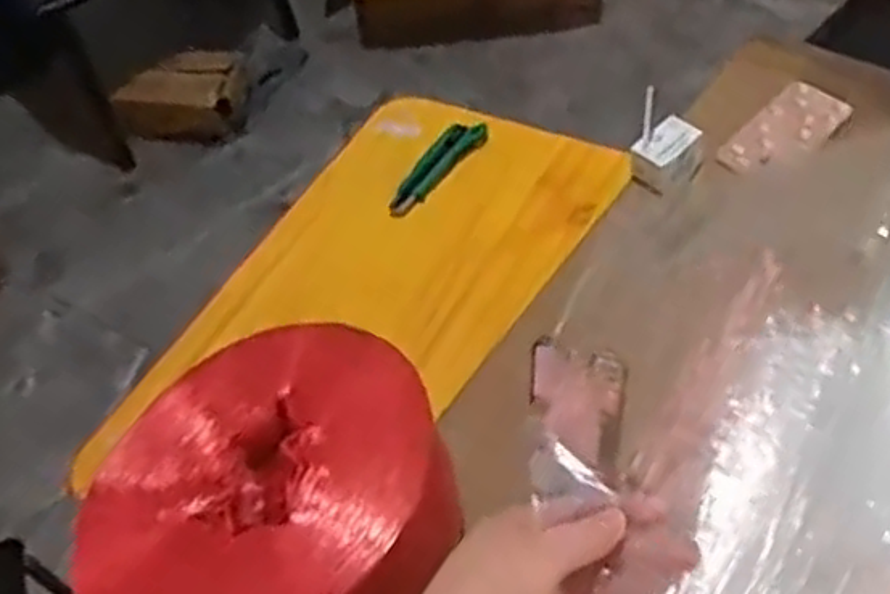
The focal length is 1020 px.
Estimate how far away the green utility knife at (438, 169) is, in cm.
117.0
